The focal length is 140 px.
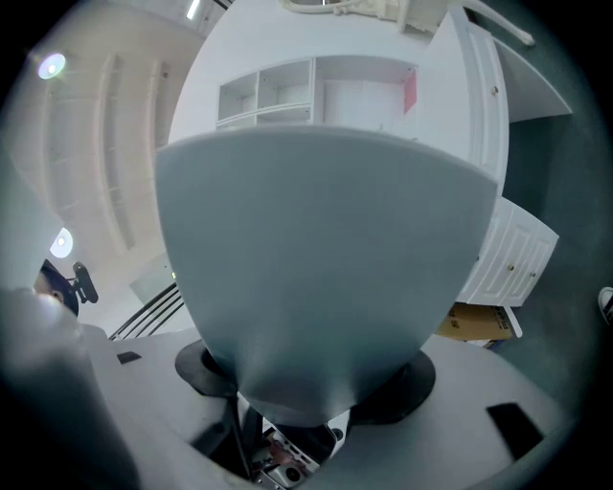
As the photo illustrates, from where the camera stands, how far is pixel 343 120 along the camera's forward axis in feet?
2.35

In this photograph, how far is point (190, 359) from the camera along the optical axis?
0.04m

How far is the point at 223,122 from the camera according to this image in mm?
681

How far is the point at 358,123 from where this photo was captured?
70.1 cm
